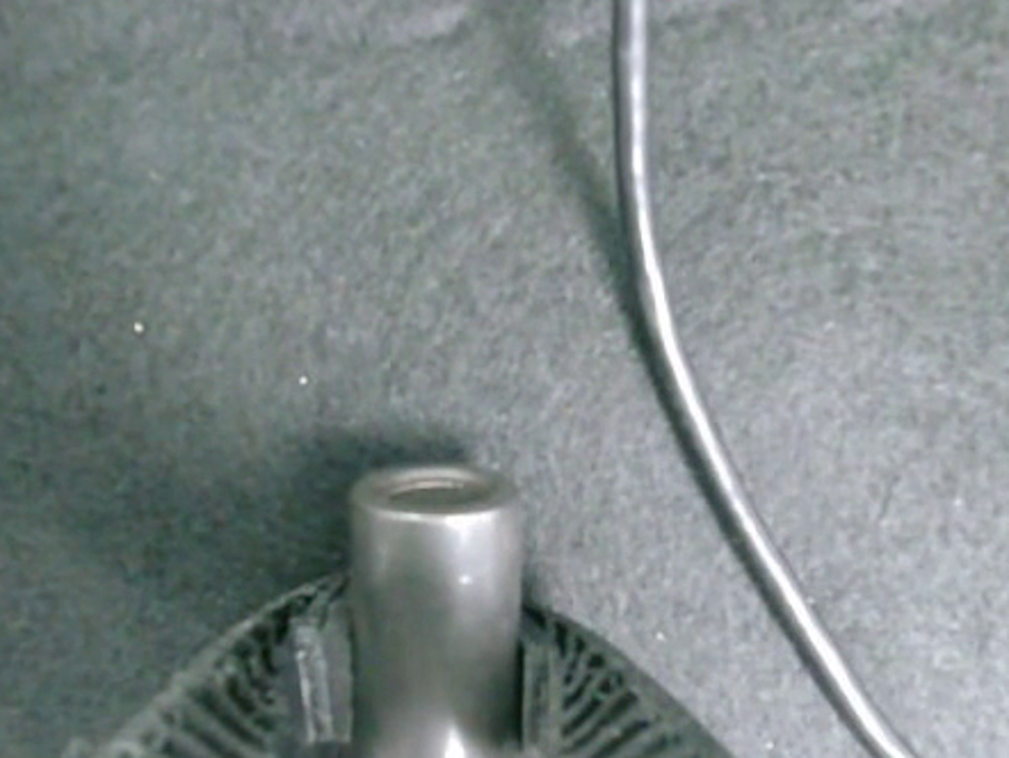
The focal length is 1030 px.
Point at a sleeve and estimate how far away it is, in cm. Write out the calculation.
Pixel: (434, 619)
Opposite edges: (355, 641), (520, 645)
Span in pixels = sqrt((520 - 355)**2 + (645 - 641)**2) = 165 px
True span ~ 1.8 cm
Distance = focal length * true span / span in pixels = 1030 * 1.8 / 165 = 11.2 cm
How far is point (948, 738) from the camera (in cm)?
12.7
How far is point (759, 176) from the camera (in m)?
0.121
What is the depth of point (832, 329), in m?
0.122
